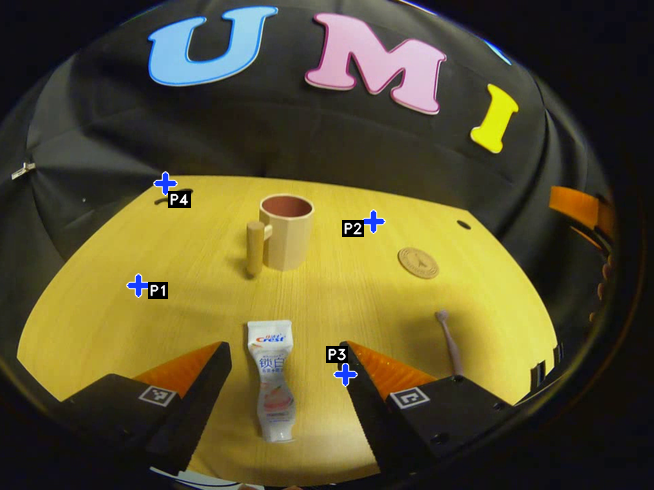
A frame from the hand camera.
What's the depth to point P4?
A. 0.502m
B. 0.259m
A
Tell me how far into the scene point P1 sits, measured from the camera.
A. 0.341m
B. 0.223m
B
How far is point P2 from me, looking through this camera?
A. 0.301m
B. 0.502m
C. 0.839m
B
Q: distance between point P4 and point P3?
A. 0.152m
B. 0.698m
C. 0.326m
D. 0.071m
B
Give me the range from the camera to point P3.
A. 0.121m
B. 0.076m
A
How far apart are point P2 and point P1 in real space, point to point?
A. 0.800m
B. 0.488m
B
